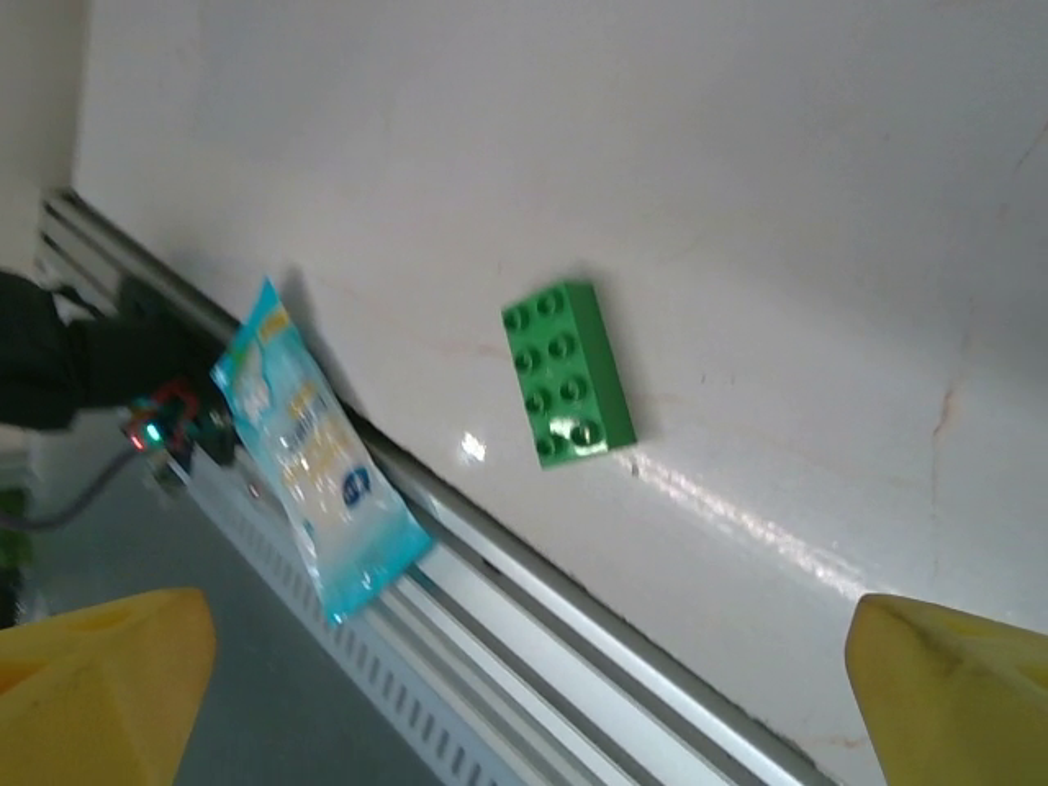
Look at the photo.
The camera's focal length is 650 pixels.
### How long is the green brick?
6.0 centimetres.

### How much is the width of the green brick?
Somewhere near 3.5 centimetres.

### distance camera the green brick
It's roughly 22.7 centimetres from the lens.

